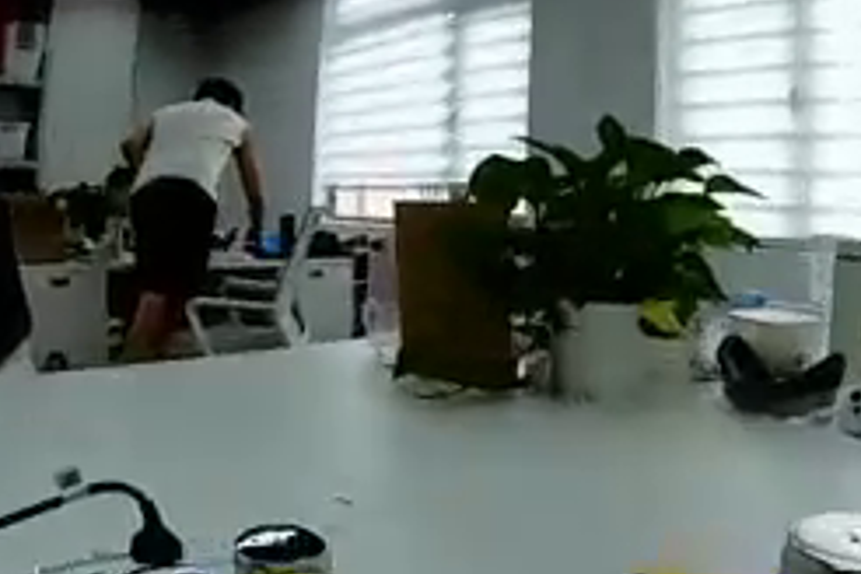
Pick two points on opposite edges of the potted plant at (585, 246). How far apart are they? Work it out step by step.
Actual size ≈ 29.7 cm
Edges: (520, 319), (675, 148)
Apparent size = sqrt((675 - 520)^2 + (319 - 148)^2) = 231 px
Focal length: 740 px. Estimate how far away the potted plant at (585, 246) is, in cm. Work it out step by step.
Distance = focal length * actual size / apparent size = 740 * 29.7 / 231 = 95.1 cm
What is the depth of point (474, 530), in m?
0.523
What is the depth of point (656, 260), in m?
0.930
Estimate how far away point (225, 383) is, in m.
0.931
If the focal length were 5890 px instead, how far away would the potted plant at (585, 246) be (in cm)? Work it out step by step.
Distance = focal length * actual size / apparent size = 5890 * 29.7 / 231 = 757.3 cm
